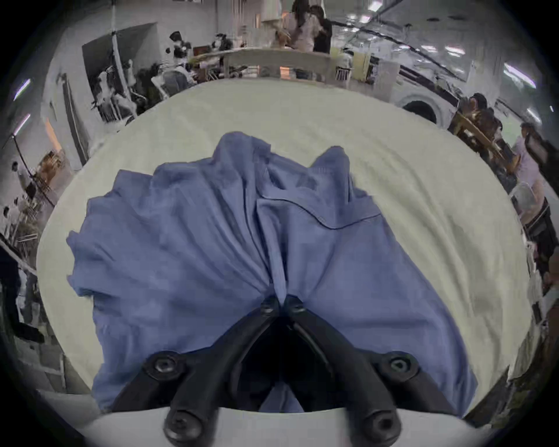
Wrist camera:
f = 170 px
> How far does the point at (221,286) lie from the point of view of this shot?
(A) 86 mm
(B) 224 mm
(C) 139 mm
C
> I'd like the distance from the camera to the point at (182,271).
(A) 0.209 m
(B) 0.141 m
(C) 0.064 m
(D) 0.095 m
B
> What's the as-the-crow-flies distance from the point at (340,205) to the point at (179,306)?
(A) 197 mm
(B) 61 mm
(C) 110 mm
A
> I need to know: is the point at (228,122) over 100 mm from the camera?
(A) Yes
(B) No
A
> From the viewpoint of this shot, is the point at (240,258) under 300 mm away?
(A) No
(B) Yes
B
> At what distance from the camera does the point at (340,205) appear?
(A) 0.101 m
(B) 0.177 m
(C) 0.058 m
B
